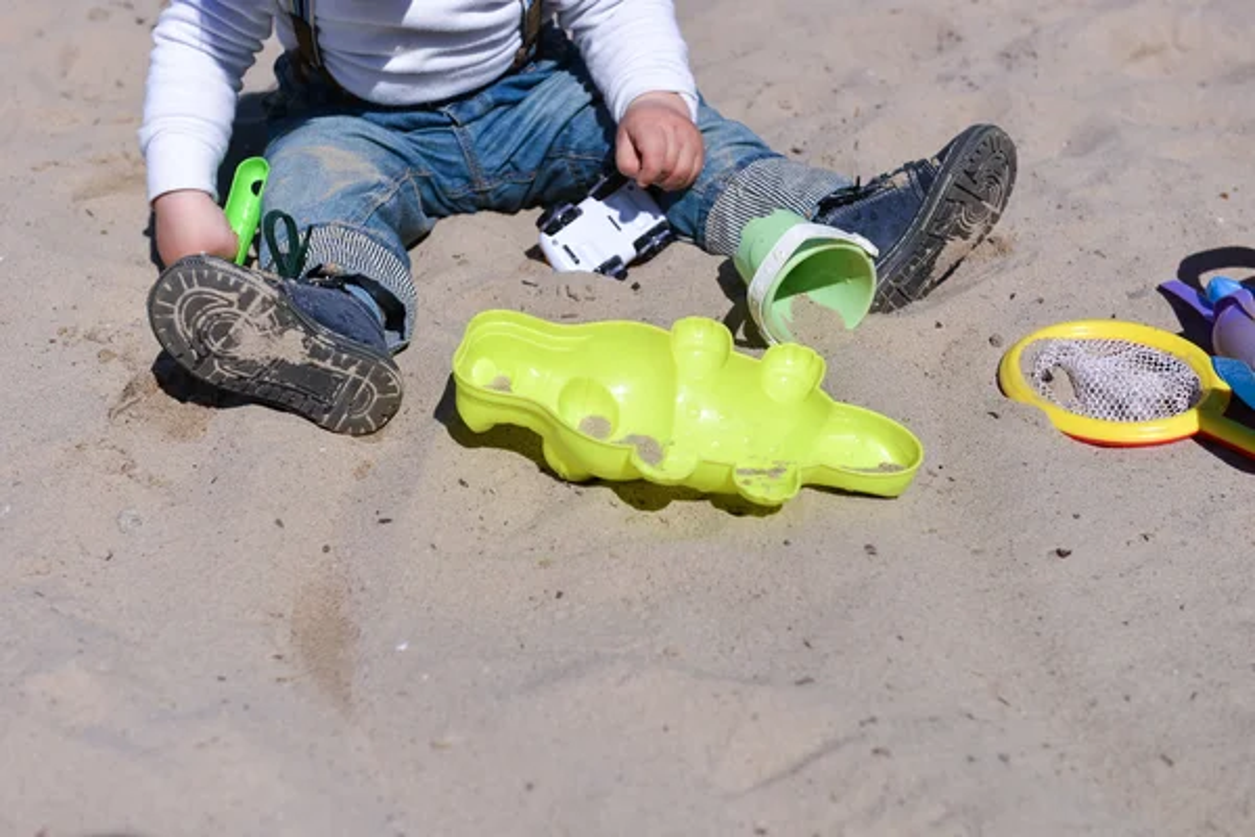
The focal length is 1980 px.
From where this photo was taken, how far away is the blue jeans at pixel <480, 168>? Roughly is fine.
Roughly 127 cm from the viewpoint.
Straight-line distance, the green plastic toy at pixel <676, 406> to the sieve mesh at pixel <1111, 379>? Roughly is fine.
26 cm or so.
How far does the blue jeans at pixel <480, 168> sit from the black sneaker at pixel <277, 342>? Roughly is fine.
27 cm or so.
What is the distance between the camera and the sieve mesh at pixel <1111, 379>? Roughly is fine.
It's 112 cm away.
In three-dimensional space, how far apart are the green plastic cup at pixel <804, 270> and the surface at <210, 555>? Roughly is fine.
The distance is about 40 cm.
